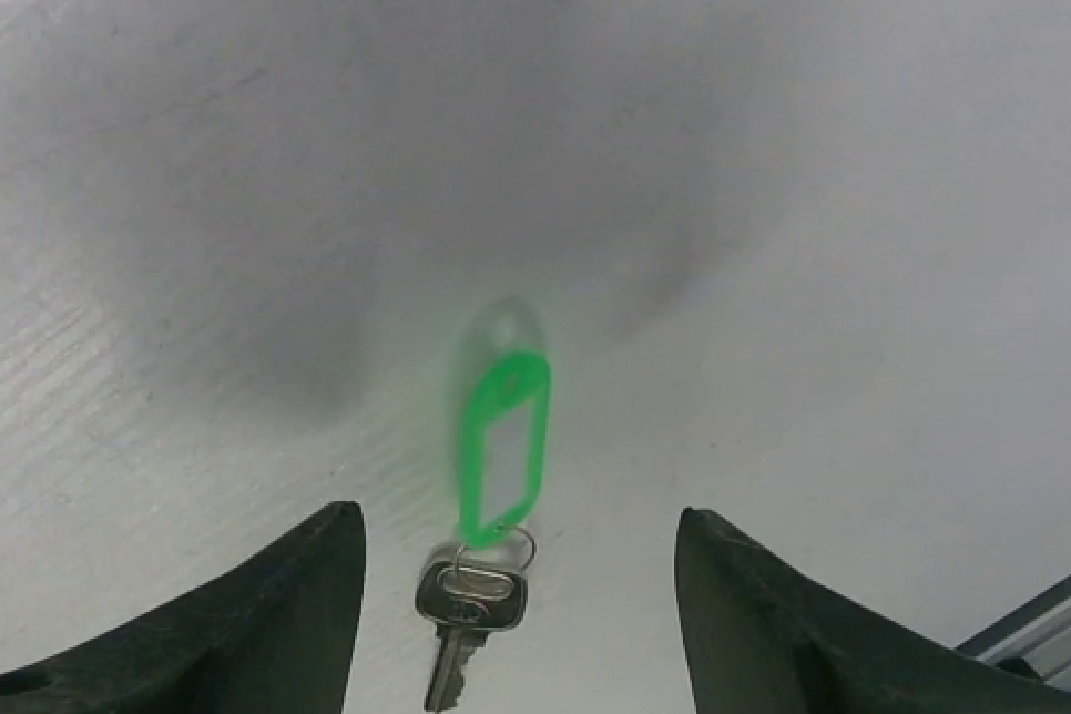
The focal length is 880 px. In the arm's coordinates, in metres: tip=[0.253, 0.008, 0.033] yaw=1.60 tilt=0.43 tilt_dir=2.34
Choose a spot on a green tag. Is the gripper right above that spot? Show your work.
Green tag: pixel (508, 404)
Spot straight below the gripper: (472, 427)
Gap right in the image ≈ 0.007 m
Gap up in the image ≈ 0.004 m
Image right, in the arm's axes = (cos(yaw), sin(yaw)) = (cos(1.60), sin(1.60)) = (-0.029, 1.000)
Image up, in the arm's axes = (-sin(yaw), cos(yaw)) = (-1.000, -0.029)
Move = gap right × image right + gap up × image up = 0.007 × (-0.029, 1.000) + 0.004 × (-1.000, -0.029) = (-0.004, 0.007) m
Target = tip + move = (0.253, 0.008) + (-0.004, 0.007) = (0.249, 0.015) m
Distance to move = √((-0.004)² + 0.007²) = 0.008 m
Lined up (within 0.02 m)? 0.008 < 0.02, so yes
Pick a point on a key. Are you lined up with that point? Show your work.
Key: pixel (468, 599)
Spot straight below the gripper: (472, 427)
Gap right in the image ≈ -0.003 m
Gap up in the image ≈ -0.045 m
Image right, in the arm's axes = (cos(yaw), sin(yaw)) = (cos(1.60), sin(1.60)) = (-0.029, 1.000)
Image up, in the arm's axes = (-sin(yaw), cos(yaw)) = (-1.000, -0.029)
Move = gap right × image right + gap up × image up = -0.003 × (-0.029, 1.000) + (-0.045) × (-1.000, -0.029) = (0.045, -0.002) m
Target = tip + move = (0.253, 0.008) + (0.045, -0.002) = (0.298, 0.006) m
Distance to move = √(0.045² + (-0.002)²) = 0.045 m
Lined up (within 0.02 m)? 0.045 ≥ 0.02, so no
